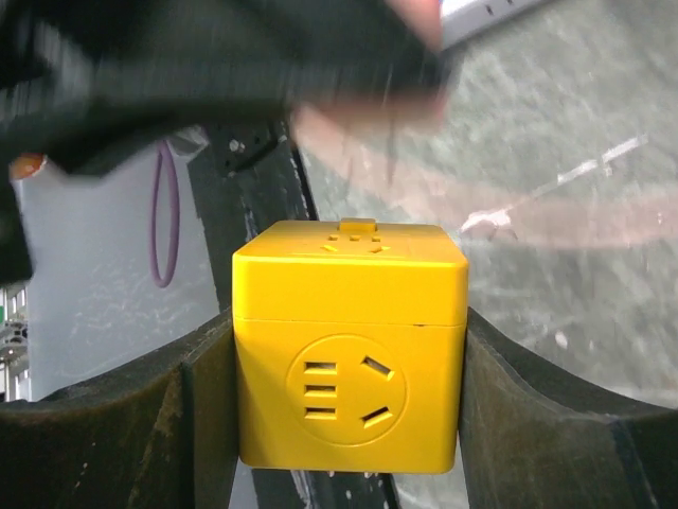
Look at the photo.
From the lens, point 473,47 is about 31 cm away.
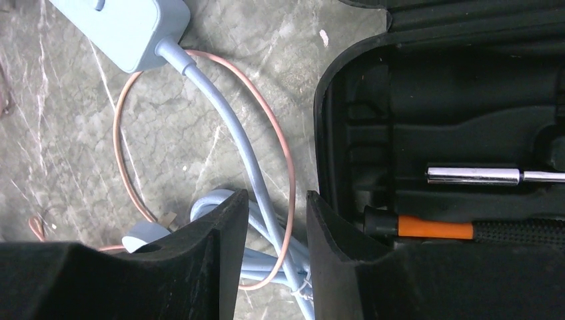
From the lens, point 171,111 is about 19 cm away.
